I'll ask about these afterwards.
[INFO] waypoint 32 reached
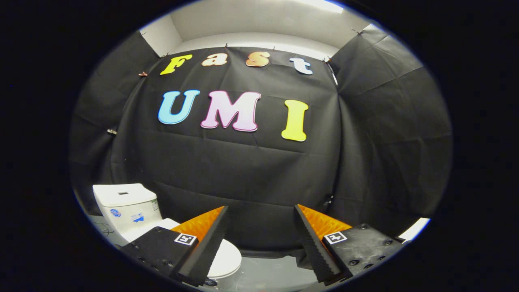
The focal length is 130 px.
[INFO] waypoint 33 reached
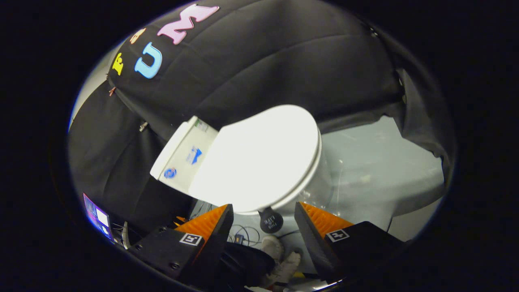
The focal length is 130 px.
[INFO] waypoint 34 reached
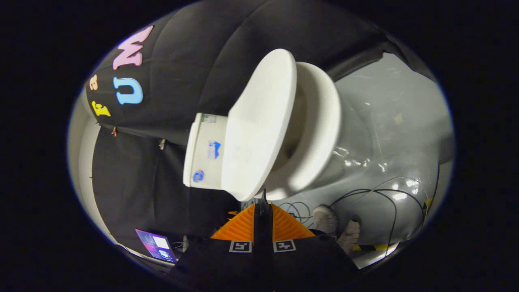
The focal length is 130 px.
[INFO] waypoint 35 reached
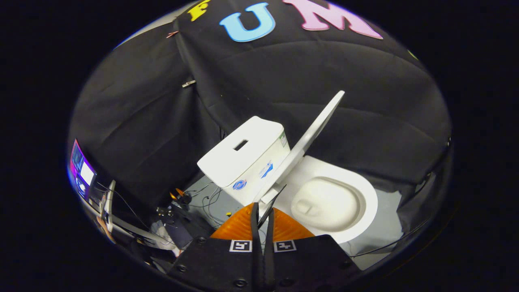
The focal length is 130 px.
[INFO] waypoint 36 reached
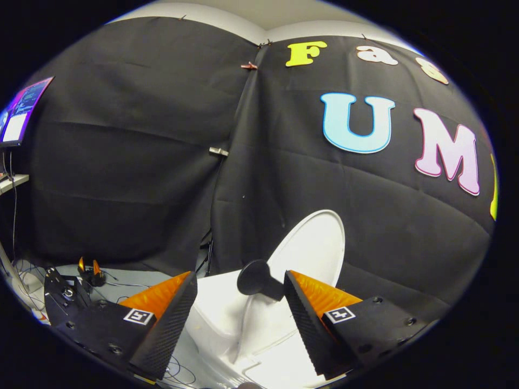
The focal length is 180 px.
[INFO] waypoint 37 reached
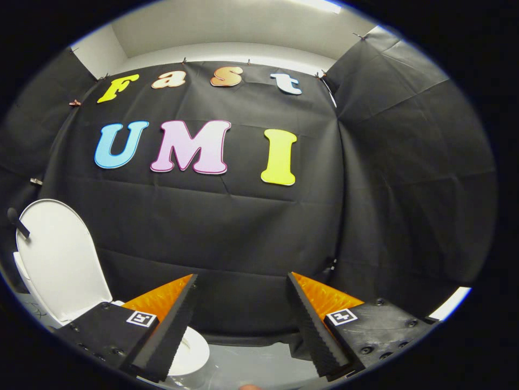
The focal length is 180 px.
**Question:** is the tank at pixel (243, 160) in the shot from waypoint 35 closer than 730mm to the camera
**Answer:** yes

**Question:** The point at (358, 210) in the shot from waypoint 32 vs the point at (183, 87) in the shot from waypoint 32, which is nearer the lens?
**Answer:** the point at (358, 210) in the shot from waypoint 32

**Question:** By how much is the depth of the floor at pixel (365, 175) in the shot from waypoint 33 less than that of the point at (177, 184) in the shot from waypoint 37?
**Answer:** 269mm

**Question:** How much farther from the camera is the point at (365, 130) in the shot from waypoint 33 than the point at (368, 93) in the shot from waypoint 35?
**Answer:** 156mm

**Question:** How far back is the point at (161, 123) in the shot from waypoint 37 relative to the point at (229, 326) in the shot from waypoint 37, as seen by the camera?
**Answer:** 148mm

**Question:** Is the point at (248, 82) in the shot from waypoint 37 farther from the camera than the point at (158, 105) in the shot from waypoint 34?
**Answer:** yes

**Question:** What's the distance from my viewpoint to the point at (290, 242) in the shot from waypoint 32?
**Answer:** 680mm

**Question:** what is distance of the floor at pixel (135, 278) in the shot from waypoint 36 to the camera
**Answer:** 850mm

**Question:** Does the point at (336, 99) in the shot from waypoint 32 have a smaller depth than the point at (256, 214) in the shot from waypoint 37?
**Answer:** no

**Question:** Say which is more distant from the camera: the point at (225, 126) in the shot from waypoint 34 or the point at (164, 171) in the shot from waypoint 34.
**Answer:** the point at (164, 171) in the shot from waypoint 34

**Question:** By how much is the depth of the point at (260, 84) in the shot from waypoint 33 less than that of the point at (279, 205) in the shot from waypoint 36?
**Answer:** 296mm

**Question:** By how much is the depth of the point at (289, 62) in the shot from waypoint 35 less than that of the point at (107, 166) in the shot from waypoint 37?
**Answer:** 175mm

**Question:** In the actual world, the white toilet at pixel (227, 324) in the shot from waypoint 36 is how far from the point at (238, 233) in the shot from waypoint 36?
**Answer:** 829mm

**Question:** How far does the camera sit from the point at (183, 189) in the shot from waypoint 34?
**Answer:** 1099mm

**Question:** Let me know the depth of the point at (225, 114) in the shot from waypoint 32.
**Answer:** 769mm

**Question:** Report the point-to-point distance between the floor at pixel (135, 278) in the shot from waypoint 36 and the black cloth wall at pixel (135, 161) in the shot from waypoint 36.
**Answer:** 883mm

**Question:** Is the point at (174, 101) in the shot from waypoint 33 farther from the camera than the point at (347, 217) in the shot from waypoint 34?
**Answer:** yes

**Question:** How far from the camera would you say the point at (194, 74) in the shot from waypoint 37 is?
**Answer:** 826mm

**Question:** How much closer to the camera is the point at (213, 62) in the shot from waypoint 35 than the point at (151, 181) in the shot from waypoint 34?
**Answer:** 222mm

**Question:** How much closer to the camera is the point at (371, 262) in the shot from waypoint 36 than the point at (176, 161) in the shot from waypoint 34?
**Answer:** 601mm

